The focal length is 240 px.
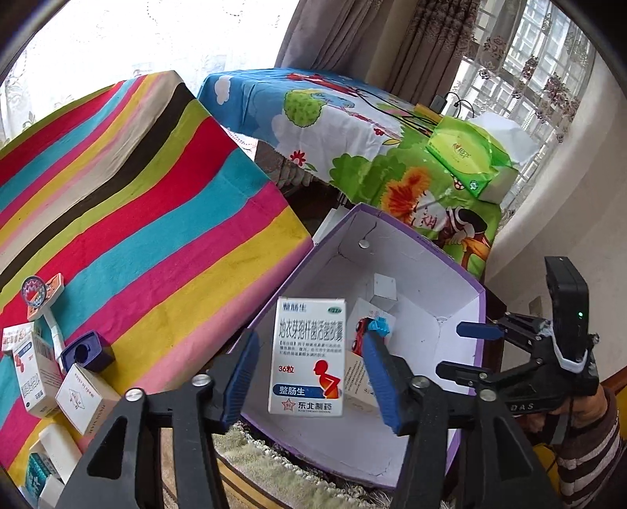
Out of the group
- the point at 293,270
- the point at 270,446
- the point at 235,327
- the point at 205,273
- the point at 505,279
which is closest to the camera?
the point at 270,446

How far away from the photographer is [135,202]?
259mm

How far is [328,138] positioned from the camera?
36.7 cm

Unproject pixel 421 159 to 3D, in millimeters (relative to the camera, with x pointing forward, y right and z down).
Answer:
(304, 166, -165)

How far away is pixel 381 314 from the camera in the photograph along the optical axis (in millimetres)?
327

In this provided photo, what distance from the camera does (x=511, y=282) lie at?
3.399 feet

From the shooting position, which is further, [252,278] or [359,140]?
[359,140]

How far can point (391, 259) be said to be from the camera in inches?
14.78

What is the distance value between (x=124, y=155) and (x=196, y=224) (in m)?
0.212

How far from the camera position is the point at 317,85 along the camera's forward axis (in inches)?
17.83

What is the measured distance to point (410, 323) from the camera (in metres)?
0.371

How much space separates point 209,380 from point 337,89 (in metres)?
0.643

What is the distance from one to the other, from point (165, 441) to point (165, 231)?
8.65 inches

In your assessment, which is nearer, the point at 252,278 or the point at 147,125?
the point at 252,278

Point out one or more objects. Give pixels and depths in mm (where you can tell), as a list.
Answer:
- striped blanket [137,204]: 258 mm
- green tissue pack [466,157]: 265 mm
- white medicine box [308,358]: 94 mm
- purple box [463,278]: 316 mm
- toy wand [39,298]
- dark blue case [88,354]

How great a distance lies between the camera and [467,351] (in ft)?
0.865

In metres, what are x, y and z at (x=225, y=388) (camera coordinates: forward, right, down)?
(0.070, -0.028, 0.039)

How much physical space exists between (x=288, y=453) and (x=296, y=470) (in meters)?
0.022
